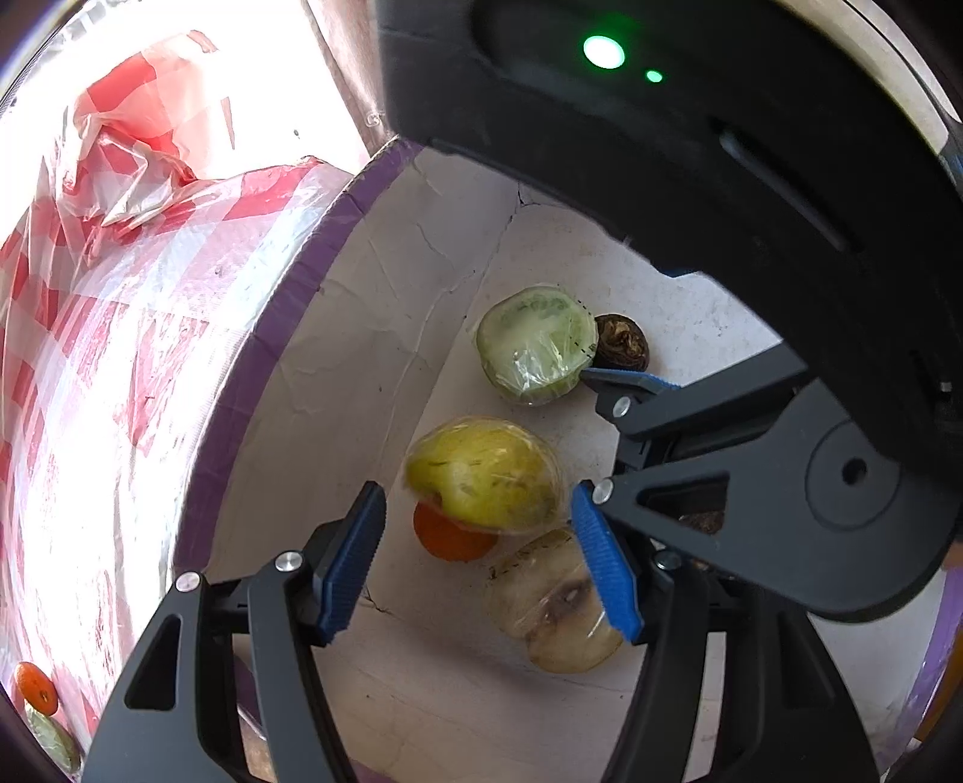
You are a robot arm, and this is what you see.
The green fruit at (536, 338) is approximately 5.8 cm in width.
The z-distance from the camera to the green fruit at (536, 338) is 16.9 cm.
